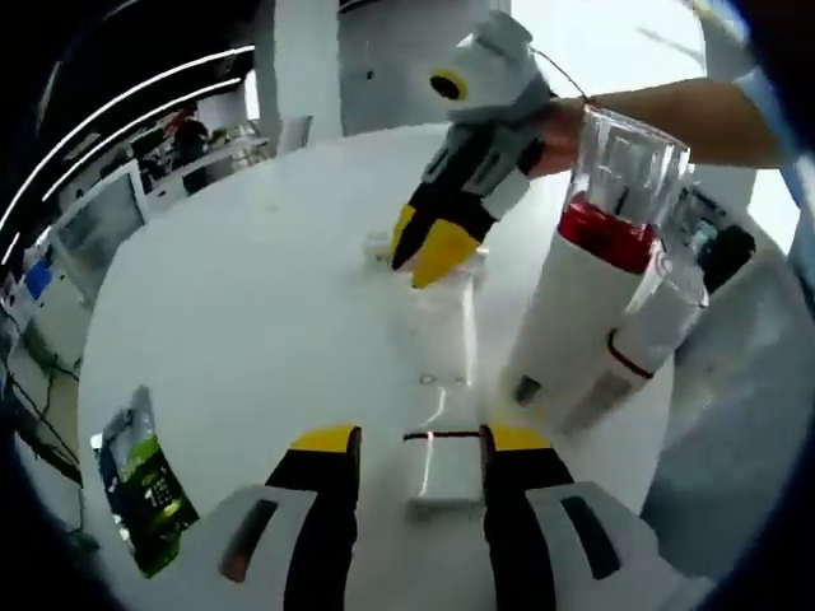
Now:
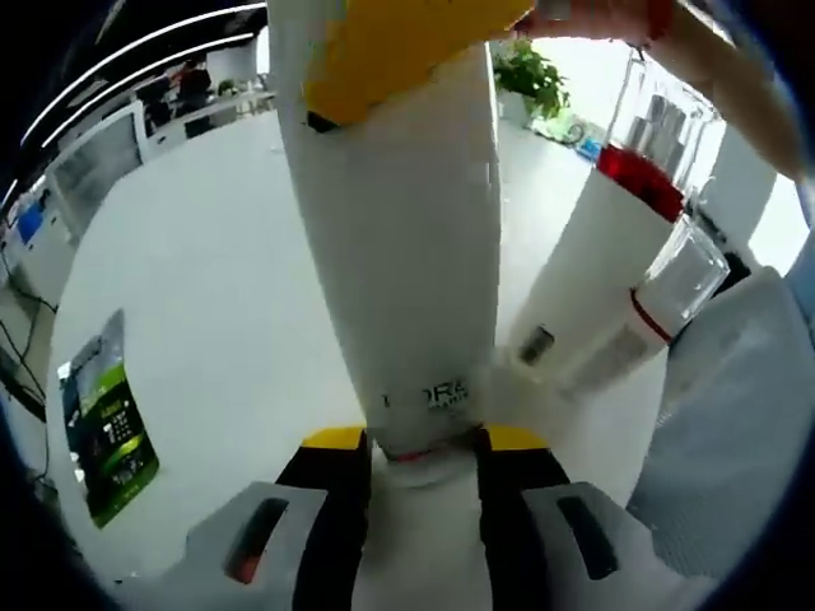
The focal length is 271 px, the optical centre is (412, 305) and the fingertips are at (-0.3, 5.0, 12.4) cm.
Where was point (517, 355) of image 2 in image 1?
[508, 397]
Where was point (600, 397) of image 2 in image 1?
[594, 431]
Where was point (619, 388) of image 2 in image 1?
[611, 422]
